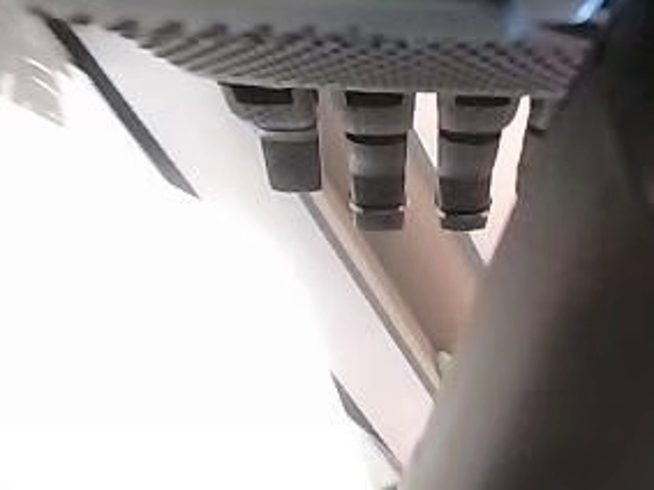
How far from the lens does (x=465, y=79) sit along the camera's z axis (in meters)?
0.080

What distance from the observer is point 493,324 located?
0.078 metres

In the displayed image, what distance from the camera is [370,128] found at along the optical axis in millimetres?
139

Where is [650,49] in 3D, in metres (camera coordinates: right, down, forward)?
(0.027, -0.016, 0.057)

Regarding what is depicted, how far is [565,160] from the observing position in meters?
0.066

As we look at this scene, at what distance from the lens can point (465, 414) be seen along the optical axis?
8.4 cm

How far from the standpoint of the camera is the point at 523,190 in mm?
76

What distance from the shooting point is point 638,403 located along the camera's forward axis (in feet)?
0.210

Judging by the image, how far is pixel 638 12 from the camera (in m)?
0.058

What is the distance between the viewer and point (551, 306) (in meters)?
0.070

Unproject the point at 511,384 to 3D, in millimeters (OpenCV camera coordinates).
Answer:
(21, 16, 76)
